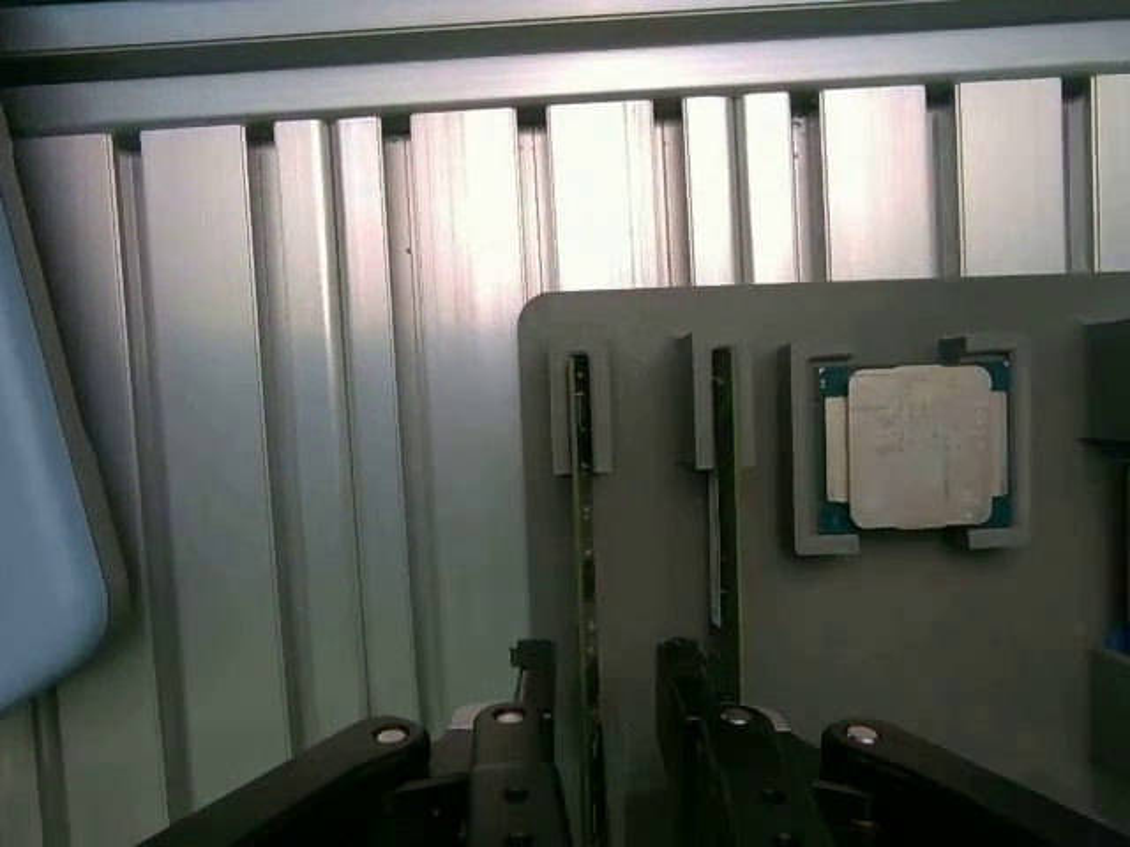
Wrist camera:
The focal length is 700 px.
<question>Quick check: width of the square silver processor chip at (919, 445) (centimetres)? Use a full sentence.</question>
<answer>The physical width of the square silver processor chip at (919, 445) comes out to 3.9 cm.</answer>
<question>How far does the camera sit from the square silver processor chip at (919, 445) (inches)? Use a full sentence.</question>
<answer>The square silver processor chip at (919, 445) appears at a camera distance of 7.2 in.</answer>
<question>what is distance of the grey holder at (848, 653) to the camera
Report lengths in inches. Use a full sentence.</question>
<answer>In camera coordinates, the grey holder at (848, 653) has a depth of 7.8 in.</answer>
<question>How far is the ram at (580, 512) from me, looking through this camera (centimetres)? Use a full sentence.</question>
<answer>The ram at (580, 512) sits 18.1 cm from the camera.</answer>
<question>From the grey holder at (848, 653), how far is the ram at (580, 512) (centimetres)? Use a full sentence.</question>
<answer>The straight-line distance between the grey holder at (848, 653) and the ram at (580, 512) is 9.1 cm.</answer>
